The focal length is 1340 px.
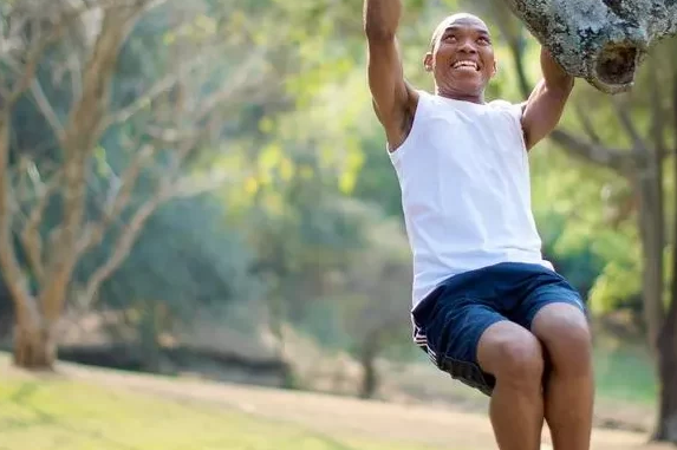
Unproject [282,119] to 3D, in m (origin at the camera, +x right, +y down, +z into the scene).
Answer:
(-0.93, -1.77, 22.56)

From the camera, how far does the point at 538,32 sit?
4.27 metres

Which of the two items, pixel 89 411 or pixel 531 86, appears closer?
pixel 89 411

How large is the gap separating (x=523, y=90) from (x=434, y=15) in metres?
5.35

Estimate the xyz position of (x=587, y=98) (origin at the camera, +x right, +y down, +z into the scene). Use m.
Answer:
(2.88, -1.46, 15.37)

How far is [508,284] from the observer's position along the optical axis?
437 cm

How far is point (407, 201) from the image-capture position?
15.0 ft

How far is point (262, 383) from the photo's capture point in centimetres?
2563

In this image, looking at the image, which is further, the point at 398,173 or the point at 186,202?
the point at 186,202

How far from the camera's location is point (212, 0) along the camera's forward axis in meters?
19.3

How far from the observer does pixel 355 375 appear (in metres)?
26.5

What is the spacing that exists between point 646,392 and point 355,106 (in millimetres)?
8755

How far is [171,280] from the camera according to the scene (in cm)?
2415

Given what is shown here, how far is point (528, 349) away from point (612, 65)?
94cm

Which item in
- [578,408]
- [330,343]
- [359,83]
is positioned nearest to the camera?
[578,408]

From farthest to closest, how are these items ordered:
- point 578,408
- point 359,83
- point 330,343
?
point 330,343 > point 359,83 > point 578,408

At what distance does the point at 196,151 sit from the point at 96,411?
536 inches

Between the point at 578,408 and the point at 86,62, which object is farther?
the point at 86,62

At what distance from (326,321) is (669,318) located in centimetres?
1488

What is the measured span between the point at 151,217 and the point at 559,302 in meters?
20.2

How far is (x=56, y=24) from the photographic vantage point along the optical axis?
46.8 ft

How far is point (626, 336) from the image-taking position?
30700 millimetres

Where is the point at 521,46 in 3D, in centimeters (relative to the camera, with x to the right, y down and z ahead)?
(189, -184, 1374)
